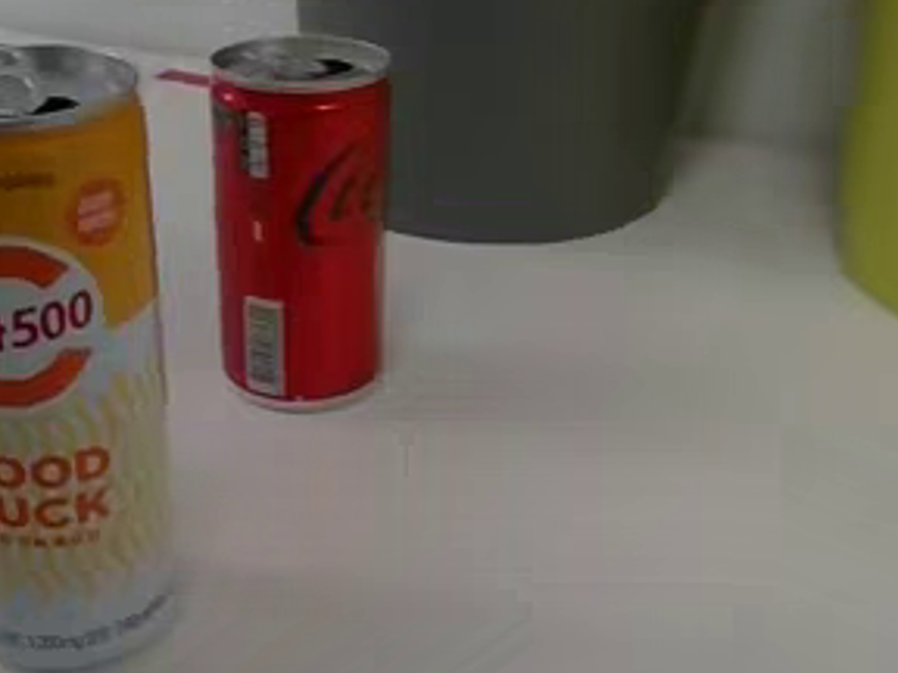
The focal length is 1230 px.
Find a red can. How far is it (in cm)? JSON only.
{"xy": [300, 219], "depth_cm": 34.8}
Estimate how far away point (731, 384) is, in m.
0.399
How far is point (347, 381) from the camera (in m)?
0.383
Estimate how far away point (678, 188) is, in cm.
54.7
